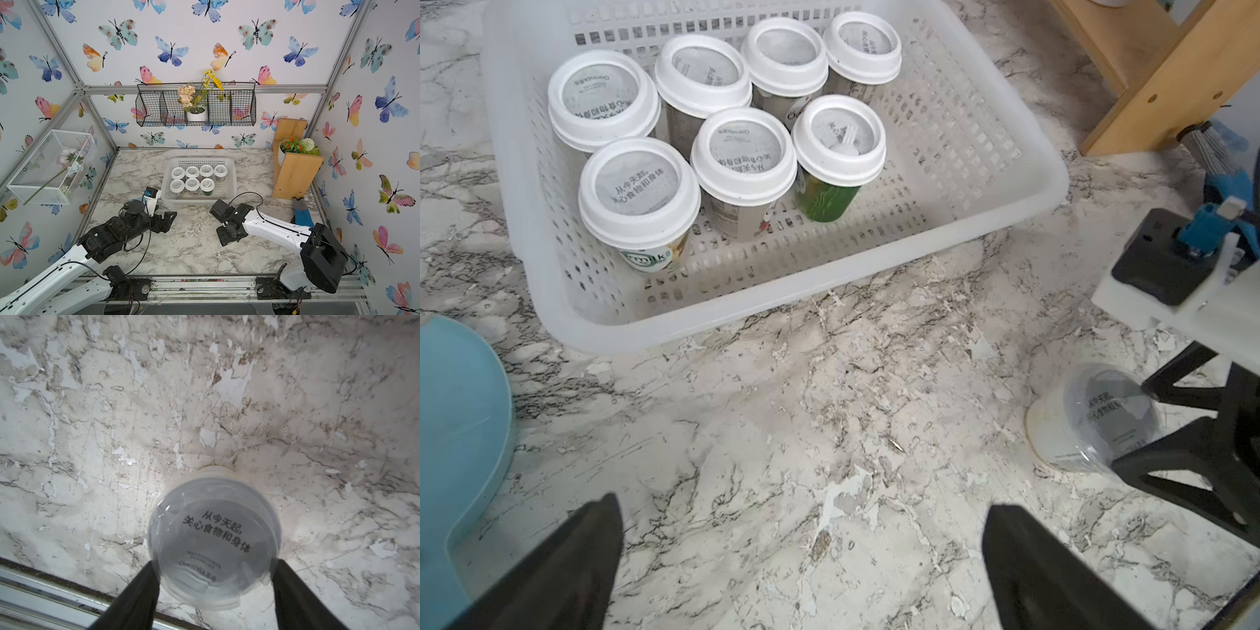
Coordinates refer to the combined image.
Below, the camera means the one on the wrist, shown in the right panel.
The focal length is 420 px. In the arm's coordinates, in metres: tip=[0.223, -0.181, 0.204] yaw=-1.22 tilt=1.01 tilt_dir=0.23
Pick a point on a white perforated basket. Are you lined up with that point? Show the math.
White perforated basket: pixel (770, 257)
Going straight down, the gripper lands at: (742, 539)
Gap right in the picture ≈ 0.010 m
Gap up in the picture ≈ 0.189 m
Picture right, in the arm's axes = (cos(yaw), sin(yaw)) = (cos(-1.22), sin(-1.22)) = (0.344, -0.939)
Picture up, in the arm's axes = (-sin(yaw), cos(yaw)) = (0.939, 0.344)
Move = gap right × picture right + gap up × picture up = 0.010 × (0.344, -0.939) + 0.189 × (0.939, 0.344) = (0.181, 0.056) m
New position = tip + move = (0.223, -0.181) + (0.181, 0.056) = (0.404, -0.125) m
Distance to move = √(0.181² + 0.056²) = 0.189 m
Lined up (within 0.02 m)? 0.189 ≥ 0.02, so no
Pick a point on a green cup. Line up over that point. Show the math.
Green cup: pixel (828, 197)
Going straight down, the gripper lands at: (742, 539)
Gap right in the picture ≈ 0.047 m
Gap up in the picture ≈ 0.212 m
Picture right, in the arm's axes = (cos(yaw), sin(yaw)) = (cos(-1.22), sin(-1.22)) = (0.344, -0.939)
Picture up, in the arm's axes = (-sin(yaw), cos(yaw)) = (0.939, 0.344)
Move = gap right × picture right + gap up × picture up = 0.047 × (0.344, -0.939) + 0.212 × (0.939, 0.344) = (0.215, 0.029) m
New position = tip + move = (0.223, -0.181) + (0.215, 0.029) = (0.438, -0.152) m
Distance to move = √(0.215² + 0.029²) = 0.217 m
Lined up to begin with (within 0.02 m)? 0.217 ≥ 0.02, so no
